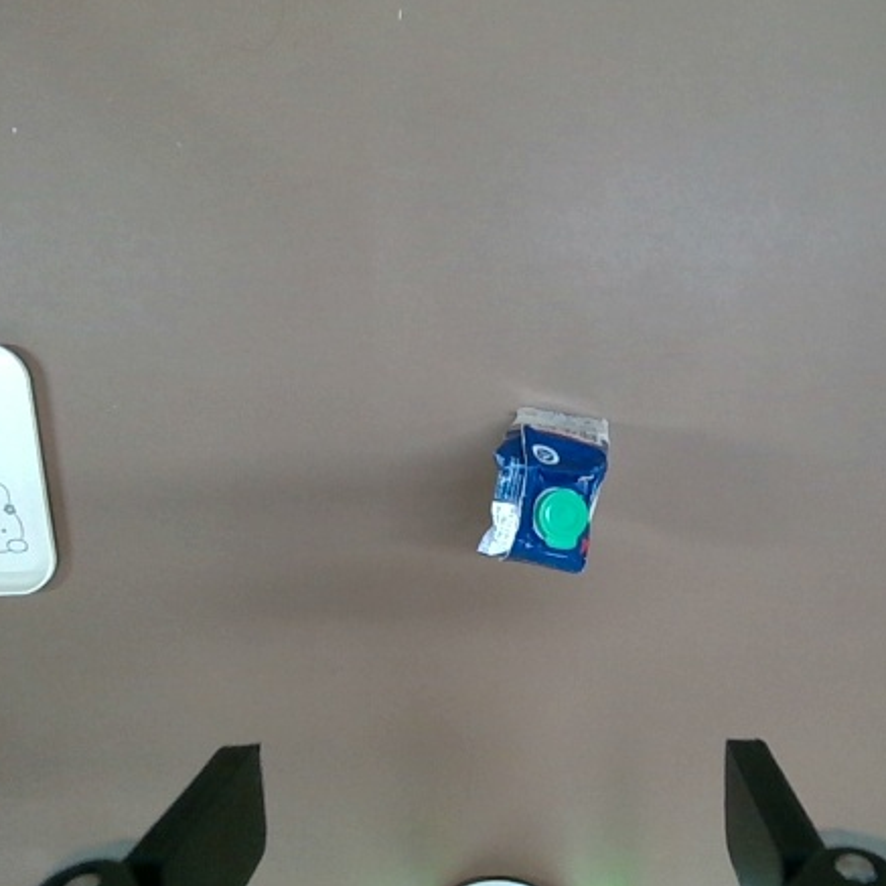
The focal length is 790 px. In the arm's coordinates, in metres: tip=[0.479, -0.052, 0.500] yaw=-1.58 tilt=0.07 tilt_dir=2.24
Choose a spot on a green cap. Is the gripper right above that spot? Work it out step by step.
Green cap: pixel (562, 515)
Spot straight below the gripper: (550, 490)
Offset right in the picture: about 0.007 m
Offset up in the picture: about -0.015 m
Picture right, in the arm's axes = (cos(yaw), sin(yaw)) = (cos(-1.58), sin(-1.58)) = (-0.009, -1.000)
Picture up, in the arm's axes = (-sin(yaw), cos(yaw)) = (1.000, -0.009)
Move = offset right * picture right + offset up * picture up = 0.007 * (-0.009, -1.000) + (-0.015) * (1.000, -0.009) = (-0.015, -0.007) m
Goal = tip + move = (0.479, -0.052) + (-0.015, -0.007) = (0.464, -0.059) m
Length of the move = sqrt((-0.015)^2 + (-0.007)^2) = 0.017 m
Lined up (within 0.02 m)? 0.017 < 0.02, so yes
